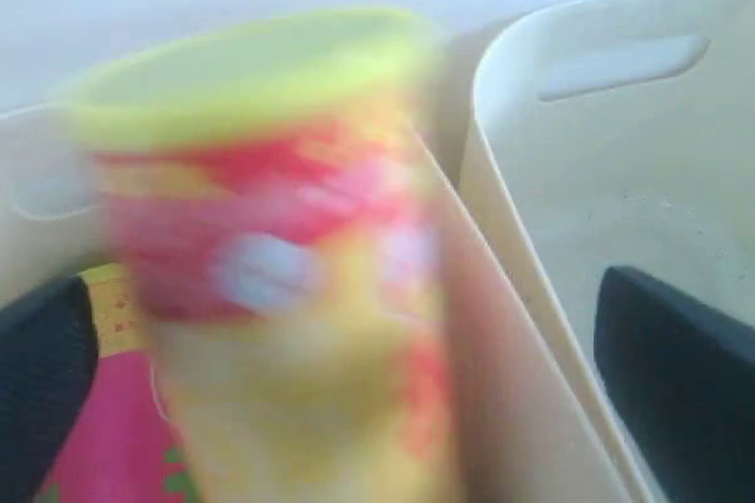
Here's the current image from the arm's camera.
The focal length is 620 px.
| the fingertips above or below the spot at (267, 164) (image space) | below |
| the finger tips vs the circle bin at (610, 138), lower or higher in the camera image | lower |
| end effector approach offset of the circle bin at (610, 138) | 17.9 cm |
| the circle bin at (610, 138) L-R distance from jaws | 12.1 cm right |
